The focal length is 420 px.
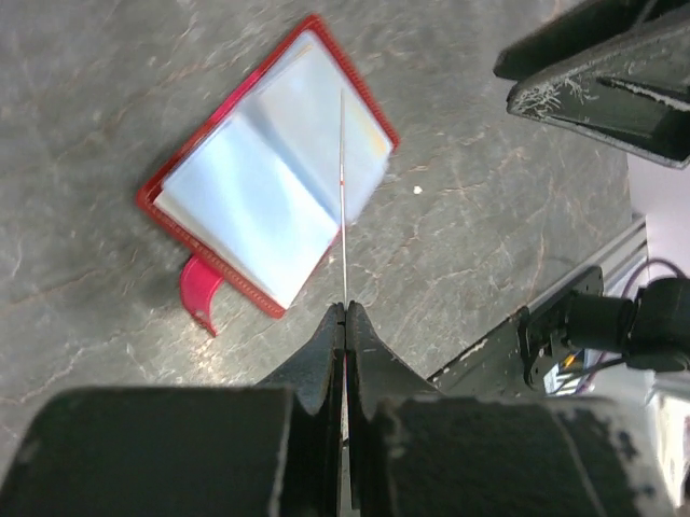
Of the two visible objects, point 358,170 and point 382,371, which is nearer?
point 382,371

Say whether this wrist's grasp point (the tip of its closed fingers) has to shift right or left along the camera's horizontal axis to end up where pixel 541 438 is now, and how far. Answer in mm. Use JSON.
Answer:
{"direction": "right", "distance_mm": 16}

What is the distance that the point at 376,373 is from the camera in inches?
3.36

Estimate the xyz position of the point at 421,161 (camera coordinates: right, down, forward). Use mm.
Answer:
(55, -78, 332)

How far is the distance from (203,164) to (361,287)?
0.445 ft

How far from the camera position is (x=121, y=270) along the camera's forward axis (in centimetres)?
20.1

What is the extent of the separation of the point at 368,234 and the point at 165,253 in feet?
0.452

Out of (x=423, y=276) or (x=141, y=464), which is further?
(x=423, y=276)

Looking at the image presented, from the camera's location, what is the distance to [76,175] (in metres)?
0.187

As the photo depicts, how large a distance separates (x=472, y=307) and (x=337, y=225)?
17.4cm

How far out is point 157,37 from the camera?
0.207m

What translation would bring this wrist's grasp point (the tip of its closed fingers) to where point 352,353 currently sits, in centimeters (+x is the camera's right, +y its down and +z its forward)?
(0.2, 0.2, -5.2)

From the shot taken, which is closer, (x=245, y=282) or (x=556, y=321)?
(x=245, y=282)

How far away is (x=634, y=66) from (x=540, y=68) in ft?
0.161

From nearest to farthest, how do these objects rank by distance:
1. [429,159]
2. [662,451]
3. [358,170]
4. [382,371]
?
[382,371]
[358,170]
[429,159]
[662,451]

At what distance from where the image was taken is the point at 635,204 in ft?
2.203

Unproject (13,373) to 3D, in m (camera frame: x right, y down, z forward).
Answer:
(-0.143, 0.048, 0.176)

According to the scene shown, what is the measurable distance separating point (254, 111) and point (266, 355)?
0.461ft

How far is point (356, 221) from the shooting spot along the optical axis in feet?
0.949

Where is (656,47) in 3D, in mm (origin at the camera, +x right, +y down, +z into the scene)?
(117, -82, 161)

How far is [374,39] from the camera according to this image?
0.297 meters

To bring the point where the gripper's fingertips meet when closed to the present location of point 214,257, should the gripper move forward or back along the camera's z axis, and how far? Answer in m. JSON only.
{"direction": "forward", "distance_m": 0.073}

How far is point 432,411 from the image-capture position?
3.3 cm

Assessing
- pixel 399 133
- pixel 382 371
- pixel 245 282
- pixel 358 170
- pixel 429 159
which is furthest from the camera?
pixel 429 159

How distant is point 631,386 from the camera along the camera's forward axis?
654 millimetres

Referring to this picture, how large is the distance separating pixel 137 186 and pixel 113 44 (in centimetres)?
6.6

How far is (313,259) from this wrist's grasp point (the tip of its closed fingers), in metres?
0.114
